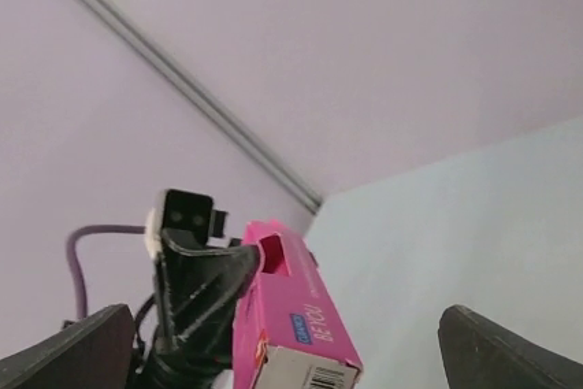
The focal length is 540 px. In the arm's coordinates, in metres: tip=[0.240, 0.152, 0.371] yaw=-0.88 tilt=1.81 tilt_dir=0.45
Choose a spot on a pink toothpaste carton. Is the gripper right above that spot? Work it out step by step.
Pink toothpaste carton: at (297, 367)
Going straight down, the gripper lands: below the picture
Gap right in the picture ≈ -0.014 m
Gap up in the picture ≈ 0.005 m
Picture right, in the arm's axes = (cos(yaw), sin(yaw)) = (cos(-0.88), sin(-0.88)) = (0.637, -0.771)
Picture up, in the arm's axes = (-sin(yaw), cos(yaw)) = (0.771, 0.637)
Move = gap right × picture right + gap up × picture up = -0.014 × (0.637, -0.771) + 0.005 × (0.771, 0.637) = (-0.005, 0.014) m
Target = tip + move = (0.240, 0.152) + (-0.005, 0.014) = (0.235, 0.166) m
Distance to move = √((-0.005)² + 0.014²) = 0.015 m
Lined up (within 0.02 m)? 0.015 < 0.02, so yes
